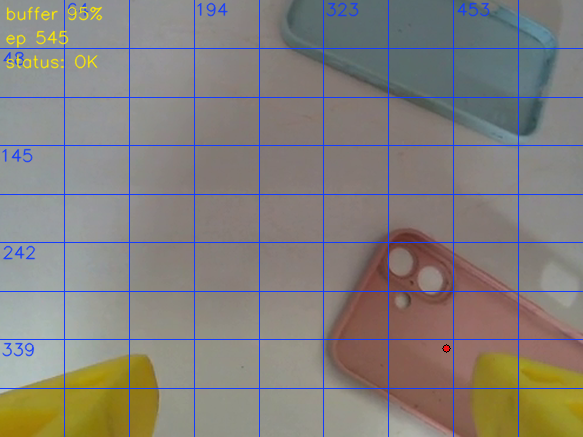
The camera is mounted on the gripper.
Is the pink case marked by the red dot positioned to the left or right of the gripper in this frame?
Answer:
right
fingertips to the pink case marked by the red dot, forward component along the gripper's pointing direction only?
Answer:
10.0 centimeters
